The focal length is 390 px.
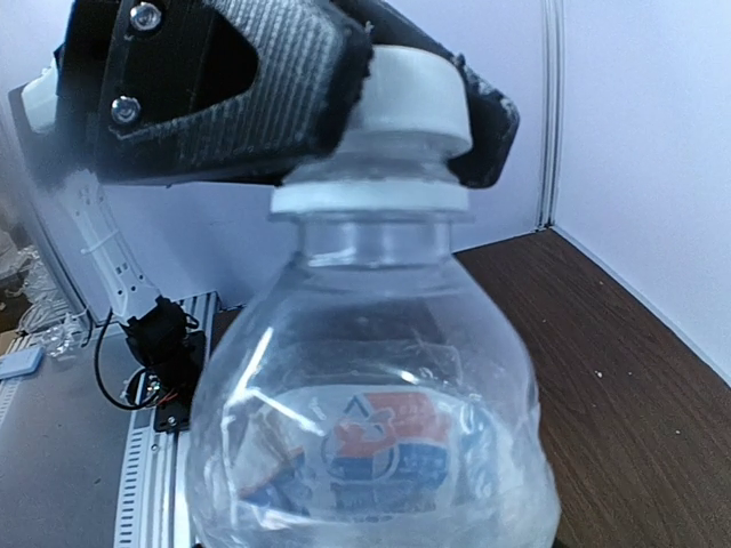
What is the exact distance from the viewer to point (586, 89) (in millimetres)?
580

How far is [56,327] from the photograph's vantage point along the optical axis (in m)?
0.621

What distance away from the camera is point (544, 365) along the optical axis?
481mm

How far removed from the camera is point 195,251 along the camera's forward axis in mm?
659

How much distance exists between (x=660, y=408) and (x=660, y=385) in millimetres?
40

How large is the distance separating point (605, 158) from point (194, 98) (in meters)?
0.712

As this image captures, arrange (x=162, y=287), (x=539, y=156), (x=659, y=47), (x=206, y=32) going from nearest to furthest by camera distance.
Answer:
(x=206, y=32)
(x=659, y=47)
(x=162, y=287)
(x=539, y=156)

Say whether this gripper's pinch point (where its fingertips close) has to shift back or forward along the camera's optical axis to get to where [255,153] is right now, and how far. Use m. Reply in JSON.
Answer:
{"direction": "back", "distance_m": 0.039}

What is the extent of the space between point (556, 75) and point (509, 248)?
35.8cm

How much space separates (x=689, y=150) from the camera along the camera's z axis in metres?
0.409

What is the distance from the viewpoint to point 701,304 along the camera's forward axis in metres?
0.437

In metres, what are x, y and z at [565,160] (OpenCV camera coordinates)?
(0.397, -0.226, 0.700)

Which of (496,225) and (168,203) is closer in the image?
(168,203)

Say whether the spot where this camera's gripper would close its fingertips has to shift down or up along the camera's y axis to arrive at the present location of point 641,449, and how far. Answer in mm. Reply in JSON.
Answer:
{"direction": "down", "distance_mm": 155}

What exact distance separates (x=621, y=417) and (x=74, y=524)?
0.710 m

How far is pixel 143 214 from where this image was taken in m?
0.590

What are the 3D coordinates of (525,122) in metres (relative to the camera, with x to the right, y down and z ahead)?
(0.306, -0.295, 0.688)

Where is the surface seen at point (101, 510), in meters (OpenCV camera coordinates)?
(-0.343, 0.304, 0.343)

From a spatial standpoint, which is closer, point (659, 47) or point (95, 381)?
point (659, 47)

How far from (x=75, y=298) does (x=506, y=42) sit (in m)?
0.950

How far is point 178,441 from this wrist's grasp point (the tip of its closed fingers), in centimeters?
46.4

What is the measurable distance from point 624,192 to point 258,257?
670 millimetres

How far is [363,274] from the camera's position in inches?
2.17

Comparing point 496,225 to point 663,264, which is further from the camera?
point 496,225

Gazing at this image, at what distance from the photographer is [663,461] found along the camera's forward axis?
0.325 meters

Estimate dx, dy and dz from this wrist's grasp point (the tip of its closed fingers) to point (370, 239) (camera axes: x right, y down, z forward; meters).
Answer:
(-0.002, -0.059, -0.038)

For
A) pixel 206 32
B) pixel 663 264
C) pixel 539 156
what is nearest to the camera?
pixel 206 32
